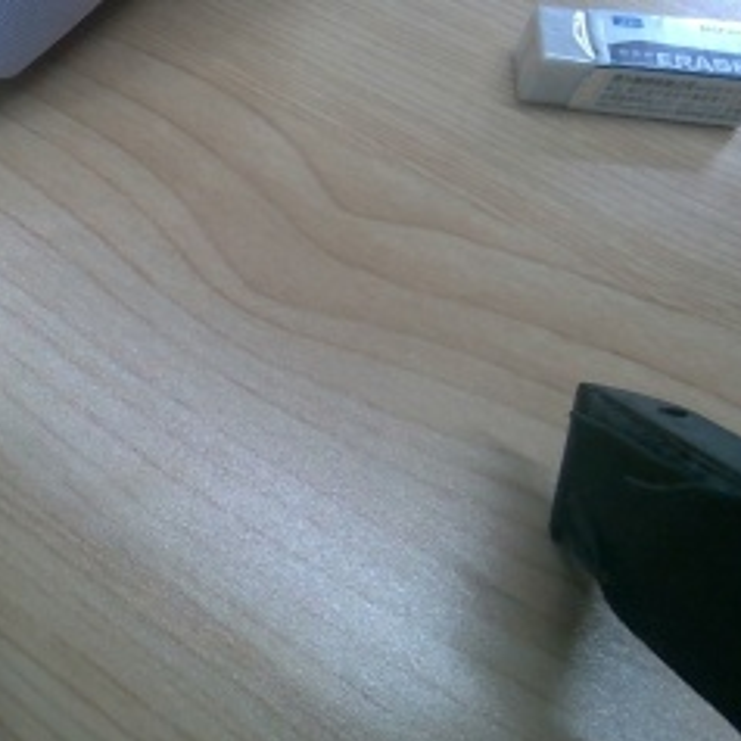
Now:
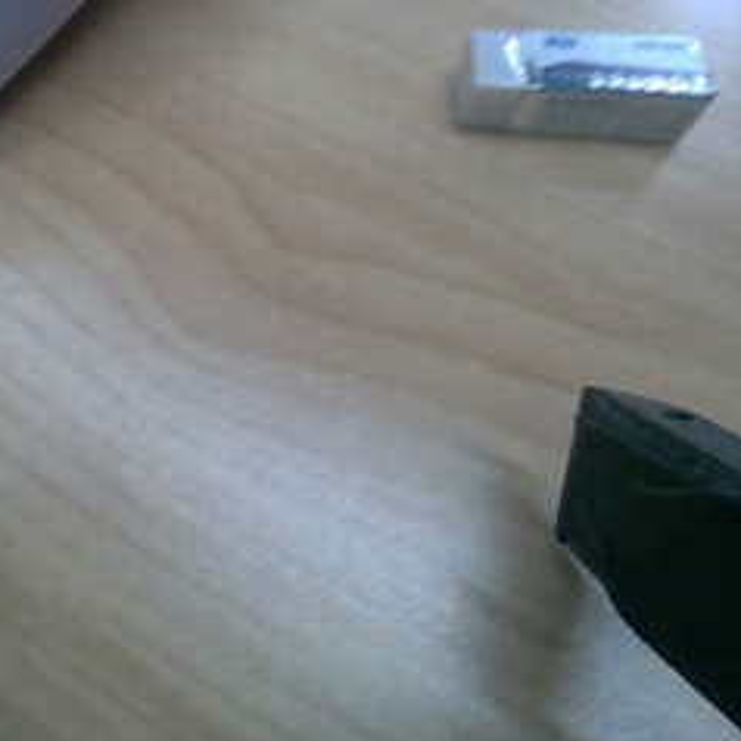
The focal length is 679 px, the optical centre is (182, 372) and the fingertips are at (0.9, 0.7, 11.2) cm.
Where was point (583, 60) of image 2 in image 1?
[650, 40]
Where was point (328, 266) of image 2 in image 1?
[390, 229]
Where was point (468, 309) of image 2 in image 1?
[531, 278]
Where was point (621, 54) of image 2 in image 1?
[687, 36]
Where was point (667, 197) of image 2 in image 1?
[728, 180]
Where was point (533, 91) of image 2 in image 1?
[600, 67]
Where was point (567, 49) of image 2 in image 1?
[634, 28]
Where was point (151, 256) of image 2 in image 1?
[211, 211]
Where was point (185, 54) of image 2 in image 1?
[245, 18]
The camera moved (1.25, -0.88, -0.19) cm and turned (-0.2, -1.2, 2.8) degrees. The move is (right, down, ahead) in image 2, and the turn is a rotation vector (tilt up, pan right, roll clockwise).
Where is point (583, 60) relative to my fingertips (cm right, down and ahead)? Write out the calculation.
Match in image 1: (650, 40)
Lens distortion: small
Corrected for the turn = (650, 40) rotated by (0.2, 1.2, -2.8) degrees = (655, 9)
Shift in x = 655 - 583 = 72 px
Pixels from centre = 655 - 182 = 473 px
Depth = (focal length × move right - pixels from centre × move ahead) / shift = (679 × 1.25 - 473 × (-0.19)) / 72 = (848.75 - (-89.87)) / 72 = 938.62 / 72 = 13.0 cm
Right of the camera = (x - centre x) × depth / focal length = (583 - 182) × 13.0 / 679 = 7.7 cm
Down from the camera = (y - centre y) × depth / focal length = (60 - 372) × 13.0 / 679 = -6.0 cm
Offset = (right, down, depth) - fingertips = (7.7, -6.0, 13.0) - (0.9, 0.7, 11.2) = (6.8, -6.7, 1.8) cm
Between the fingers? no
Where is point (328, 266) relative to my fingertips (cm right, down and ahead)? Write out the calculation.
Match in image 1: (390, 229)
Lens distortion: small
Corrected for the turn = (390, 229) rotated by (0.2, 1.2, -2.8) degrees = (398, 215)
Shift in x = 398 - 328 = 70 px
Pixels from centre = 398 - 182 = 216 px
Depth = (focal length × move right - pixels from centre × move ahead) / shift = (679 × 1.25 - 216 × (-0.19)) / 70 = (848.75 - (-41.04)) / 70 = 889.79 / 70 = 12.7 cm
Right of the camera = (x - centre x) × depth / focal length = (328 - 182) × 12.7 / 679 = 2.7 cm
Down from the camera = (y - centre y) × depth / focal length = (266 - 372) × 12.7 / 679 = -2.0 cm
Offset = (right, down, depth) - fingertips = (2.7, -2.0, 12.7) - (0.9, 0.7, 11.2) = (1.8, -2.7, 1.5) cm
Between the fingers? no
